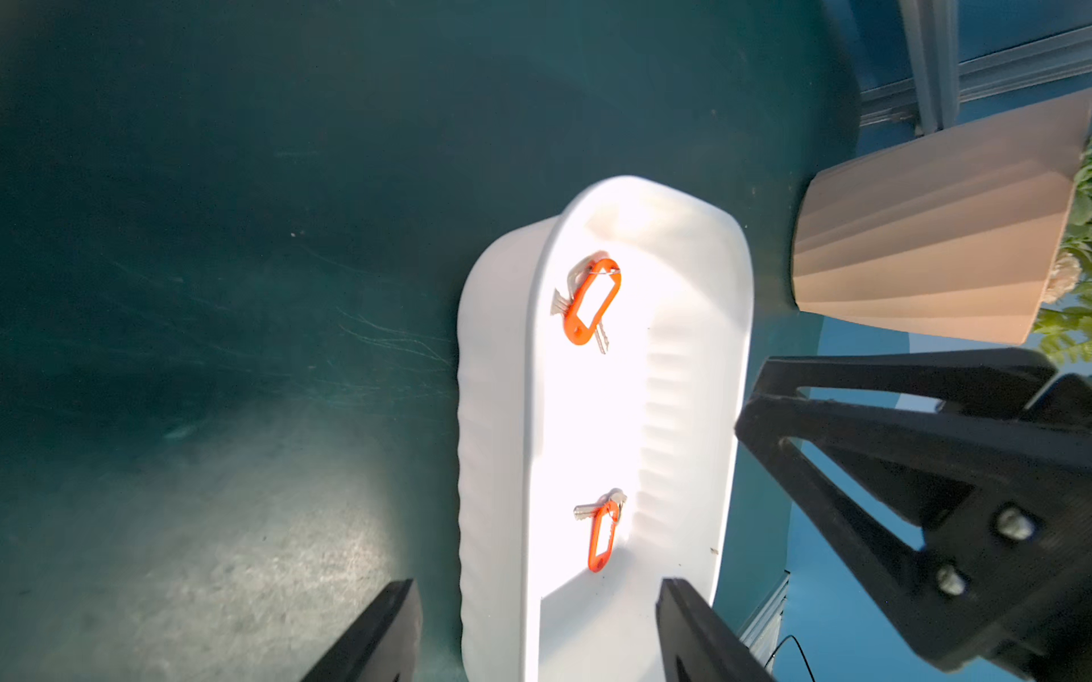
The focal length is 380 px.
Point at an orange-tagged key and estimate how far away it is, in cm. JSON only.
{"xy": [597, 292], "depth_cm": 20.6}
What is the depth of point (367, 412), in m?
0.14
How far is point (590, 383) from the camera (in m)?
0.22
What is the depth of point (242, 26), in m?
0.10
